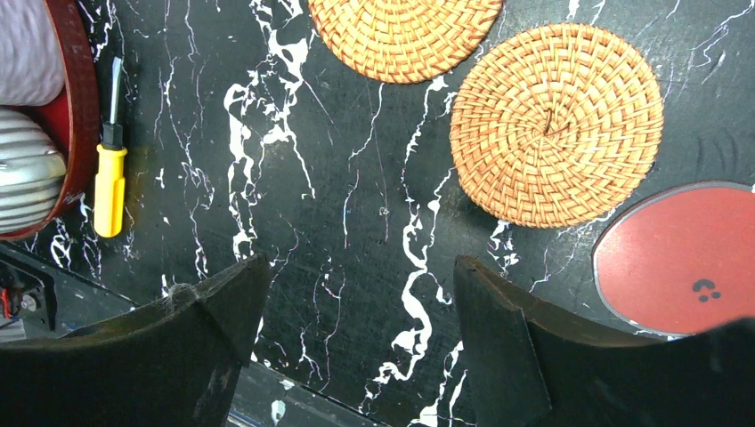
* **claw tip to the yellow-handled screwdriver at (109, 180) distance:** 26 cm
